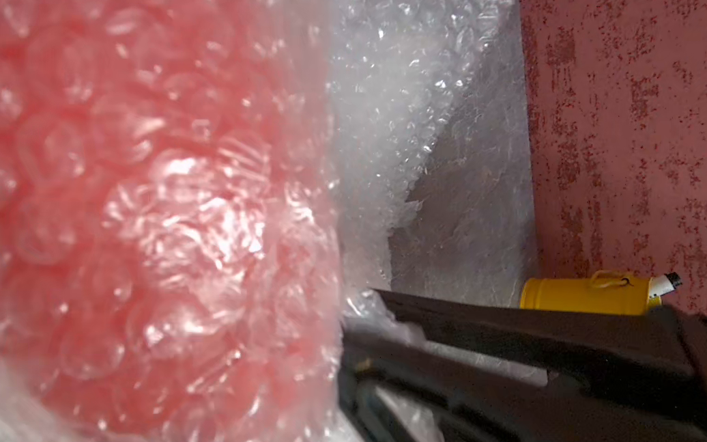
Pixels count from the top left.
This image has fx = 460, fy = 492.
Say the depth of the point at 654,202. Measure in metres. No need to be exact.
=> Depth: 0.63 m.
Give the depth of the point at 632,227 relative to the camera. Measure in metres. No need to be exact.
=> 0.64 m.
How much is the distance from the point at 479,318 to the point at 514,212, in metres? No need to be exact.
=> Approximately 0.49 m.
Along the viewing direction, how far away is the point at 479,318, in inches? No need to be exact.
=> 5 in from the camera.
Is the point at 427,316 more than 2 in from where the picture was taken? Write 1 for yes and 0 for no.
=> 1
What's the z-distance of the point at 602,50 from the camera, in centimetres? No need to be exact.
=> I'd say 64 cm.
